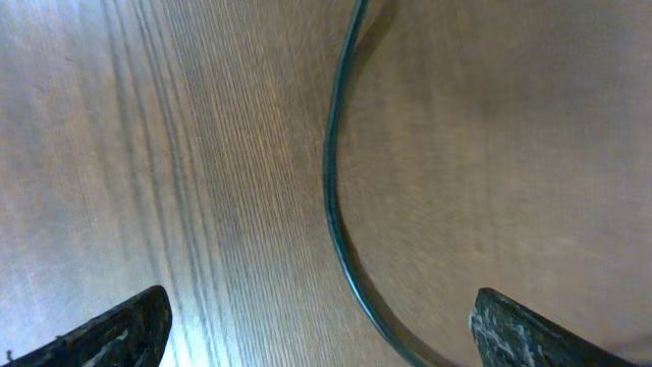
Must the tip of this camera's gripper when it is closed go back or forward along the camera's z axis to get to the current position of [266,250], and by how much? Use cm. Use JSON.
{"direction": "forward", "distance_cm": 8.1}

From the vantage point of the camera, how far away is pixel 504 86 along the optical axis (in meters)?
0.174

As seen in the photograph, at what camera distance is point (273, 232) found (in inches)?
6.90

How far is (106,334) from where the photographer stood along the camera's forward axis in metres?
0.068

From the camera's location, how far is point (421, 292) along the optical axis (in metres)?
0.181

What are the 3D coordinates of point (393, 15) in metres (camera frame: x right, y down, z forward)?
(0.036, -0.086, 0.170)

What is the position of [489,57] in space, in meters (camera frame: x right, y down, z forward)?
(0.088, -0.066, 0.173)

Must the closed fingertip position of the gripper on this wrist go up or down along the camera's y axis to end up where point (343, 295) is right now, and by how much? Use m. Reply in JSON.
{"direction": "down", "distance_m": 0.026}

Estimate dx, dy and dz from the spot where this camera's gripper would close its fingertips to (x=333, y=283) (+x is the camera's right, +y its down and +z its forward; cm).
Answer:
(0.6, 2.0, 8.4)

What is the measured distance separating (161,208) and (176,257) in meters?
0.027

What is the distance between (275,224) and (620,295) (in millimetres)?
198

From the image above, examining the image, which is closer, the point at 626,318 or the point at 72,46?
the point at 72,46

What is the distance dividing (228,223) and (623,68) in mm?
227

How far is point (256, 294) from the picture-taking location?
177 mm

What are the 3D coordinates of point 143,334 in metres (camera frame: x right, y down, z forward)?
(-0.045, 0.038, 0.081)

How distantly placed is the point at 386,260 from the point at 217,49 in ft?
0.464

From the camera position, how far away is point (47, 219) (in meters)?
0.171

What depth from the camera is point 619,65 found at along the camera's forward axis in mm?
176

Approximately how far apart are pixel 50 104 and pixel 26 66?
0.84 inches

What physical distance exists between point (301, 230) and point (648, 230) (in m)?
0.193

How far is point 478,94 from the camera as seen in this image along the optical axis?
174 millimetres

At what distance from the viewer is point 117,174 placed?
0.170 metres

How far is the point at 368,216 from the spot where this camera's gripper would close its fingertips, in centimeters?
8.7
